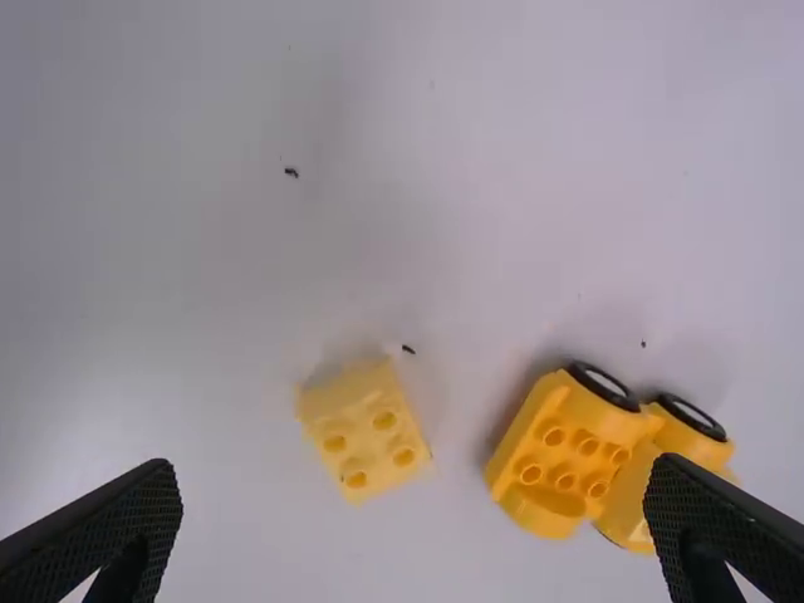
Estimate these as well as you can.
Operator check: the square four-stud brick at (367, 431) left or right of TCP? left
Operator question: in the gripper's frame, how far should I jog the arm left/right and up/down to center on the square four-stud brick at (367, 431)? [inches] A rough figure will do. 1 in to the left, then 1 in down
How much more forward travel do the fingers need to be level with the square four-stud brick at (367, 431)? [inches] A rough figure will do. approx. 2 in
